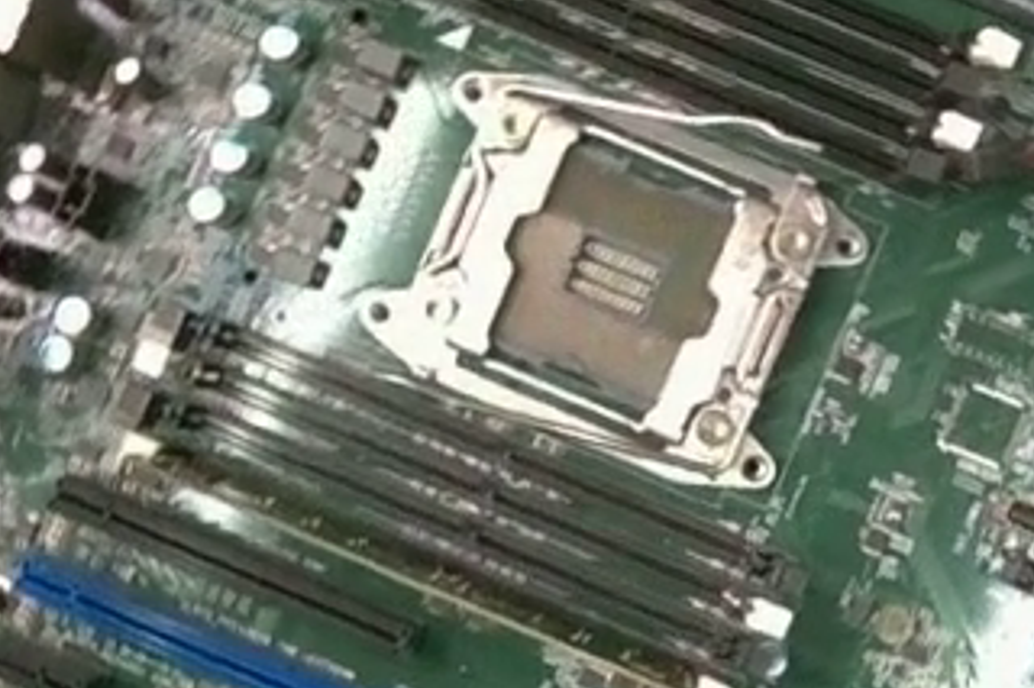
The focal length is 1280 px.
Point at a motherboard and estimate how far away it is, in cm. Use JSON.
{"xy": [521, 360], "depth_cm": 29.7}
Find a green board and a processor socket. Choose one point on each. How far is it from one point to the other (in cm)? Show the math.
Green board: pixel (967, 376), depth ≈ 29.7 cm
Processor socket: pixel (609, 289), depth ≈ 29.7 cm
Gap in the image plane ≈ 8.6 cm
Depth gap = 29.7 - 29.7 = 0.0 cm
Distance = √(gap in the image plane² + depth gap²) = √(8.6² + 0.0²) = 8.6 cm
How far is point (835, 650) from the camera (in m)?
0.30
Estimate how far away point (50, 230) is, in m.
0.30
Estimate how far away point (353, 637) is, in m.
0.30
